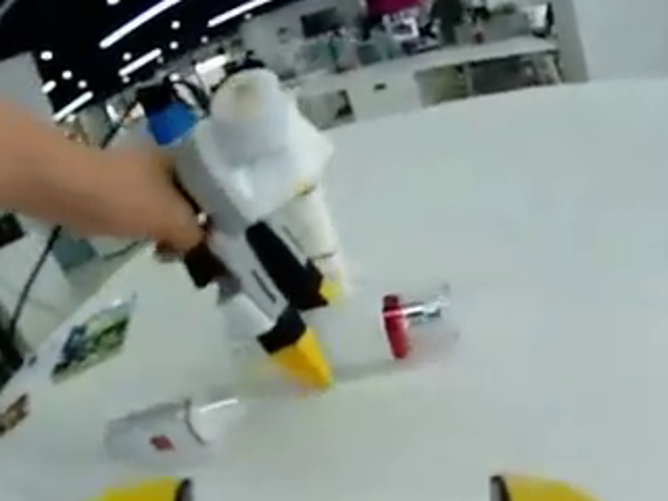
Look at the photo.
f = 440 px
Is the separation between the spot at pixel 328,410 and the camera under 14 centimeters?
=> no
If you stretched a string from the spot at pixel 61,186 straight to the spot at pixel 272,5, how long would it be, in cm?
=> 628.8 centimeters
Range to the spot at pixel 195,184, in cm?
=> 22.6 centimeters
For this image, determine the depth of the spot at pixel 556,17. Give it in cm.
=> 239.7 centimeters
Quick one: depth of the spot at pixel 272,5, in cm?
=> 542.5 centimeters
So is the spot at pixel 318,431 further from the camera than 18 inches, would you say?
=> no
